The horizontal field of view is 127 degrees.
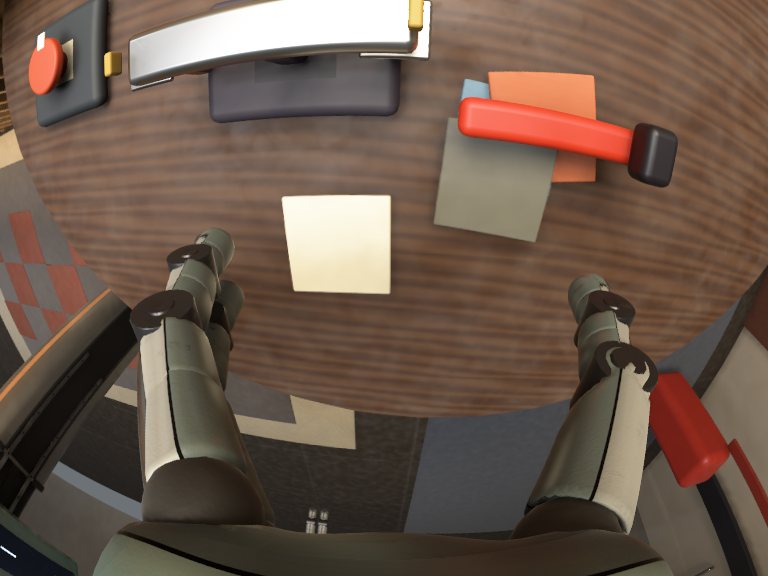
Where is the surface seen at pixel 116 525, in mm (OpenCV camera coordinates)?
(-4156, 3690, 3317)

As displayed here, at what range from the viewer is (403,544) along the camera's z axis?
3.2cm

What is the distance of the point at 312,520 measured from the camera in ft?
1.80

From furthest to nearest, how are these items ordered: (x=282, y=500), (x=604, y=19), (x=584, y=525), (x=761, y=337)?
(x=282, y=500) > (x=761, y=337) > (x=604, y=19) > (x=584, y=525)

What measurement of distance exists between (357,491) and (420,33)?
7.709 ft

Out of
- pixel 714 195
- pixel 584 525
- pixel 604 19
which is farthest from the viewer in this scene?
pixel 714 195

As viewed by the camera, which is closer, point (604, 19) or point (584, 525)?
point (584, 525)

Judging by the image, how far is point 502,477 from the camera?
1.81m

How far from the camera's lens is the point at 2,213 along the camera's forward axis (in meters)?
1.11

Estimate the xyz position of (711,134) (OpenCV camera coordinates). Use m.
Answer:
(0.334, -0.157, 0.215)

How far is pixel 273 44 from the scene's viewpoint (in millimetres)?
139

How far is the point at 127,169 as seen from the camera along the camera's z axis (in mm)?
278

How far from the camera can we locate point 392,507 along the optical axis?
6.840 feet

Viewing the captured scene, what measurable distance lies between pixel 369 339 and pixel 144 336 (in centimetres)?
30.3

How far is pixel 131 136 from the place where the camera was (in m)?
0.26

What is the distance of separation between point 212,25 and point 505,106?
183mm

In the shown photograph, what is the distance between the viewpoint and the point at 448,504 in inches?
79.46

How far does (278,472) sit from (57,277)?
70.08 inches

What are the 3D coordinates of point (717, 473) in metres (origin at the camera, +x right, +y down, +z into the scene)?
(1.969, 1.095, 1.142)

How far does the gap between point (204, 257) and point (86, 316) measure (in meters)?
0.86

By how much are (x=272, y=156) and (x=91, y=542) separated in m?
6.53

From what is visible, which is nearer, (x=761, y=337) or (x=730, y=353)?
(x=761, y=337)

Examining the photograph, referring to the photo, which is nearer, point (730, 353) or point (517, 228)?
point (517, 228)
